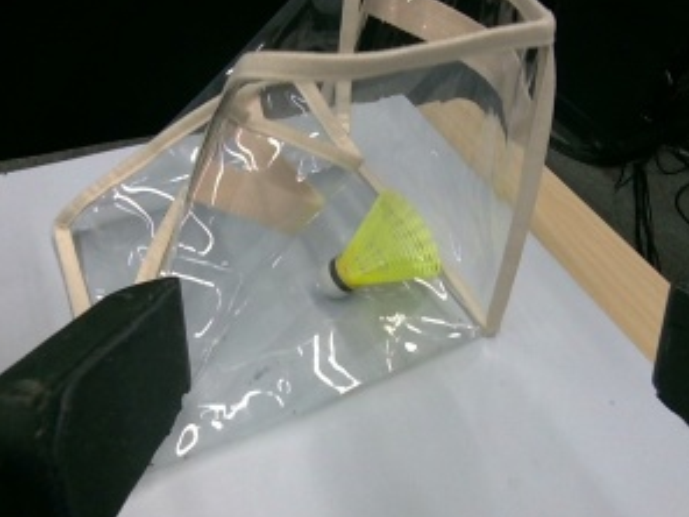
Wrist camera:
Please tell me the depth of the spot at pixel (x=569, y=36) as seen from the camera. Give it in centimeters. About 143.1cm.
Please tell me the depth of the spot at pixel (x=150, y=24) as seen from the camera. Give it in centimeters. About 109.8cm.
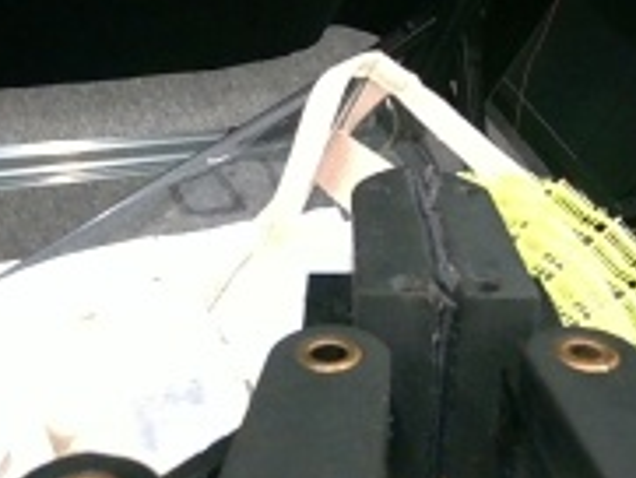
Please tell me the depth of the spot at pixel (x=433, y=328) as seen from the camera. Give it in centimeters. About 8.6cm.
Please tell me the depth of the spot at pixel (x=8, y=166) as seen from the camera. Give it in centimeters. About 128.4cm.
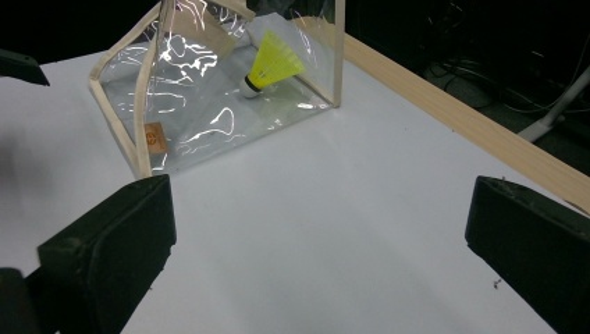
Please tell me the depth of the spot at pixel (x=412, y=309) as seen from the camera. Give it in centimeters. About 22.8cm.
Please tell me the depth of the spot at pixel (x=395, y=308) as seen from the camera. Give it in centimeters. About 22.8cm.
